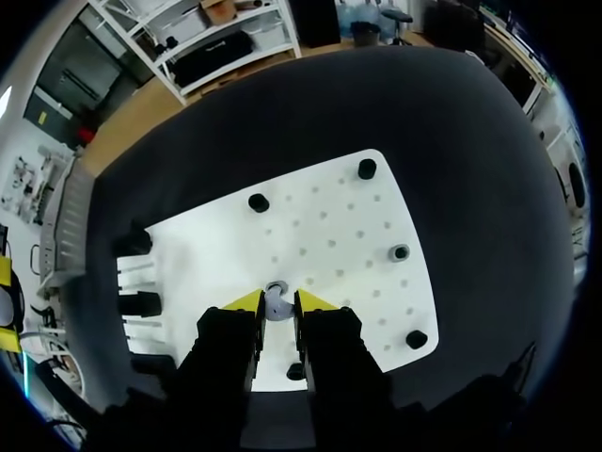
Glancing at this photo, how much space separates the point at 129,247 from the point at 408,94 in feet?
1.043

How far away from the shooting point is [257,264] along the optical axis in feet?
0.443

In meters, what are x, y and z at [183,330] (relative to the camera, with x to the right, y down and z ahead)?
(-0.088, 0.094, 0.133)

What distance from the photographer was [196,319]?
5.25 inches

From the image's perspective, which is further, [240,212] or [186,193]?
[186,193]

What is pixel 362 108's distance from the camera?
157 mm

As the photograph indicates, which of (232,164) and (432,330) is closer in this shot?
(432,330)

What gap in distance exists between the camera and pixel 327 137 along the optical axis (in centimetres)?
15.6

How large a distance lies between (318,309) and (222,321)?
4.5cm

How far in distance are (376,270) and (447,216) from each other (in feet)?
0.239

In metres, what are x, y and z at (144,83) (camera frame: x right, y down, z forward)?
(-2.448, -2.329, 2.101)

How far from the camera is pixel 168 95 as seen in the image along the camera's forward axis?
5.476 feet

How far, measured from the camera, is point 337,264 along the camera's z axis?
12.3cm

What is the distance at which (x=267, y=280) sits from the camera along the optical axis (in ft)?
0.427

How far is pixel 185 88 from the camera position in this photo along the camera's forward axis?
1.350 metres

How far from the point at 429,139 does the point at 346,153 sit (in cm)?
8.2

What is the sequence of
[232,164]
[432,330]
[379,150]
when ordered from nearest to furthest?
[432,330] < [379,150] < [232,164]

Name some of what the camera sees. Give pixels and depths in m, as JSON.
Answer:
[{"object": "earbud", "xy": [275, 309], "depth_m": 0.101}]
